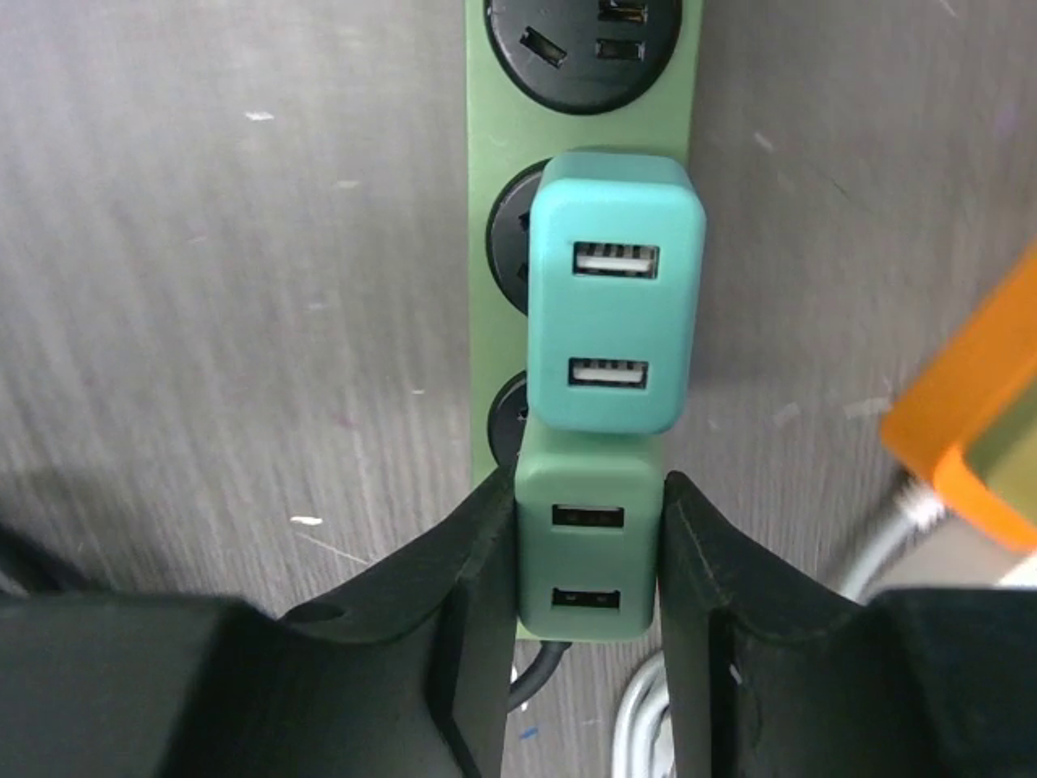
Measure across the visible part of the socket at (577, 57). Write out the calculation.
Physical size ≈ 3.2 cm
Endpoints: (498, 57), (669, 57)
Size in the image = 669 − 498 = 171 px
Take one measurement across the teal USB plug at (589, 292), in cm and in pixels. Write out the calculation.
Physical size ≈ 2.5 cm
Endpoints: (529, 290), (697, 296)
Size in the image = √((697 − 529)² + (296 − 290)²) = 168 px
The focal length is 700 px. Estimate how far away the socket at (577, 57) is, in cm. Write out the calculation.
Depth = focal length × physical size / size in the image = 700 × 3.2 / 171 = 13.1 cm
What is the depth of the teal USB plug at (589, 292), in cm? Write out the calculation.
Depth = focal length × physical size / size in the image = 700 × 2.5 / 168 = 10.4 cm
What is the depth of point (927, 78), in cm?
16.9
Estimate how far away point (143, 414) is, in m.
0.187
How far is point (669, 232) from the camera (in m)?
0.099
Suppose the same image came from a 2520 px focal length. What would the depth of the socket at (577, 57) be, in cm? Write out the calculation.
Depth = focal length × physical size / size in the image = 2520 × 3.2 / 171 = 47.2 cm
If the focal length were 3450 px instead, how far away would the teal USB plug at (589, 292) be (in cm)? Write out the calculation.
Depth = focal length × physical size / size in the image = 3450 × 2.5 / 168 = 51.3 cm
